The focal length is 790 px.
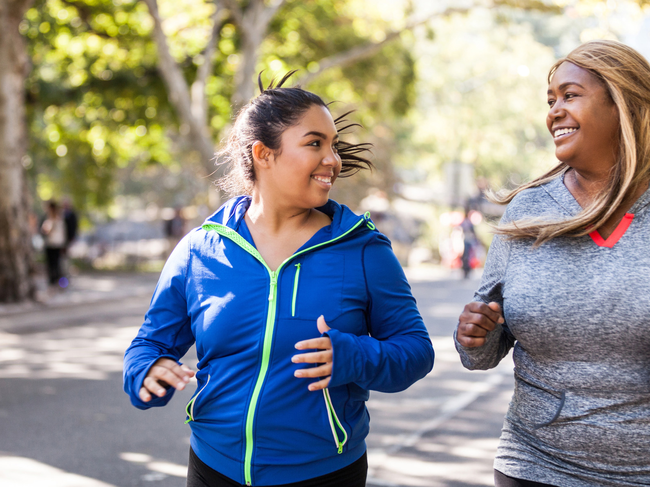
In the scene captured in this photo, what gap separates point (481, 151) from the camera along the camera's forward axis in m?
53.3

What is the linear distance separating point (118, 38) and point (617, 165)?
19381 millimetres

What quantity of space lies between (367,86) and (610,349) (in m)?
23.8

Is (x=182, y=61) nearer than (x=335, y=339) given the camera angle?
No

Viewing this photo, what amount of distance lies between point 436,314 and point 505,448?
1126cm

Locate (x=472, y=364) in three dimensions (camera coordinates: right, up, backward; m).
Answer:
(0.46, -0.38, -2.48)

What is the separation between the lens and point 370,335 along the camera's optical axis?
252 centimetres

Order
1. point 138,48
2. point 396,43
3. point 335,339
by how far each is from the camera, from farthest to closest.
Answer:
point 396,43, point 138,48, point 335,339

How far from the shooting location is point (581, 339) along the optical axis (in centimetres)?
217

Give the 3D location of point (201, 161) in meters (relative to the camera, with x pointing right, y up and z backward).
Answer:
(-2.99, 1.99, -19.16)

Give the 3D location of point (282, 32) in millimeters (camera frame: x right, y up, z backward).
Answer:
(-1189, 5974, -22396)

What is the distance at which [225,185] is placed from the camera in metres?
2.99

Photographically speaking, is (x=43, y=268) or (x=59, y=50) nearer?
(x=59, y=50)

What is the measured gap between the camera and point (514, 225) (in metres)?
2.38

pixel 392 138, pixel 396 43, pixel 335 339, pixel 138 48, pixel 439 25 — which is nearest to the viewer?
pixel 335 339

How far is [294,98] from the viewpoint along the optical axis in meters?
2.56

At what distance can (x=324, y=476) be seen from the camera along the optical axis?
2332 millimetres

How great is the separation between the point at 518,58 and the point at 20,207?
1782 inches

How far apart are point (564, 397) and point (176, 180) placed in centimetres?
4974

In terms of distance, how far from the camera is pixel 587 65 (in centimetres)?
229

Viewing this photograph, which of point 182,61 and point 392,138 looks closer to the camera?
point 182,61

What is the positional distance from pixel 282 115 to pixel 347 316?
687 mm

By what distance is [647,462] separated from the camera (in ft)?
6.91
